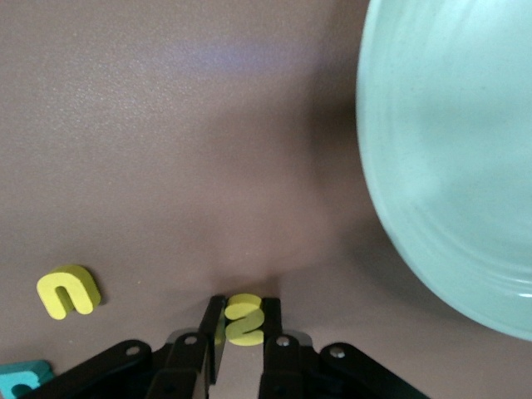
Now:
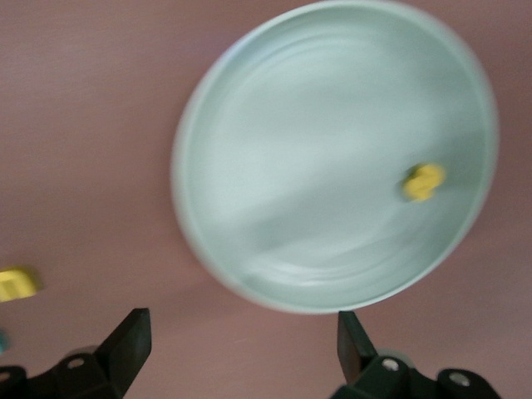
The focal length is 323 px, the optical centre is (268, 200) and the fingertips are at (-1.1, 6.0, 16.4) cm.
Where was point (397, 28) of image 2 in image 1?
out of view
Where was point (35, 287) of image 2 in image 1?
[98, 299]
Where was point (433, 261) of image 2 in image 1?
out of view
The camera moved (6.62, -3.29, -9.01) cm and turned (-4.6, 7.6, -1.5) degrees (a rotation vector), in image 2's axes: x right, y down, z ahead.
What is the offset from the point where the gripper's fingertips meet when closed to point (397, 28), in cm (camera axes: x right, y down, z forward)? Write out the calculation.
In image 1: out of view, so can't triangulate
Depth ≈ 17.6 cm
Right of the camera ≈ 7.2 cm
Down from the camera ≈ -9.5 cm
From the fingertips = (right, down, depth) − fingertips = (7.2, -9.5, 17.6) − (-1.1, 6.0, 16.4) = (8.3, -15.5, 1.2) cm
Between the fingers? no
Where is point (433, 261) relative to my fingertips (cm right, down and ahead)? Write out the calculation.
In image 1: out of view, so can't triangulate
Depth ≈ 23.0 cm
Right of the camera ≈ 11.9 cm
Down from the camera ≈ 4.4 cm
From the fingertips = (right, down, depth) − fingertips = (11.9, 4.4, 23.0) − (-1.1, 6.0, 16.4) = (13.0, -1.6, 6.6) cm
Between the fingers? no
